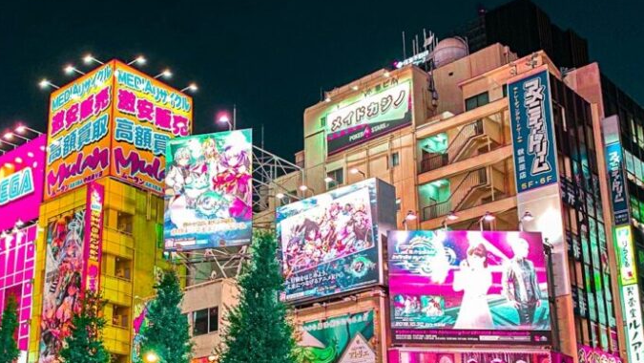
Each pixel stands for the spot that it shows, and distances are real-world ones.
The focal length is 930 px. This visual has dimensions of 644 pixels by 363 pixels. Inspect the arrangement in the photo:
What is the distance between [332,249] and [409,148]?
12.1m

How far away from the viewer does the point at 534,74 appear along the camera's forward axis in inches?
2051

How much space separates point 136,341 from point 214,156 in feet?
38.9

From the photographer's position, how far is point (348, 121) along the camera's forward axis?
2443 inches

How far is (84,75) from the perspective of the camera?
6321 centimetres

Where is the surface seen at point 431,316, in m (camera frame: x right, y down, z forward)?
(5.21, 6.45, 44.71)

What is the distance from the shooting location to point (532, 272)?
1802 inches

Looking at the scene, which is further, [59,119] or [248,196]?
[59,119]

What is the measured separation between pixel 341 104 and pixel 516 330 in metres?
23.6

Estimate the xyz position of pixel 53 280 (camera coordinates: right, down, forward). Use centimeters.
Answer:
(-1699, 626, 5761)

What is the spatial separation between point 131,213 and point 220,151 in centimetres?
916

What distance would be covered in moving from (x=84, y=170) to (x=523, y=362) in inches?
1214

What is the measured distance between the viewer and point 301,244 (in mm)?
50212

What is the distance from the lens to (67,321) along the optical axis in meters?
54.7

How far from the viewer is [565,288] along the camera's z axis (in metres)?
48.4

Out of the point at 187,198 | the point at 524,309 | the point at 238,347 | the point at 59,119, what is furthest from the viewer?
the point at 59,119

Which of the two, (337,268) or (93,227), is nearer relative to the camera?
(337,268)

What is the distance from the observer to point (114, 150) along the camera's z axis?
5896 centimetres

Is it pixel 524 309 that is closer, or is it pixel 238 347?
pixel 238 347

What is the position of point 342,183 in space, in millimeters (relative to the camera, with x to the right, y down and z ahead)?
(1285, 160, 60914)

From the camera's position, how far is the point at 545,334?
44.7m

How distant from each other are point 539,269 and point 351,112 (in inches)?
808

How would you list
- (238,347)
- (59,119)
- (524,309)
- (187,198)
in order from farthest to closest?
(59,119)
(187,198)
(524,309)
(238,347)
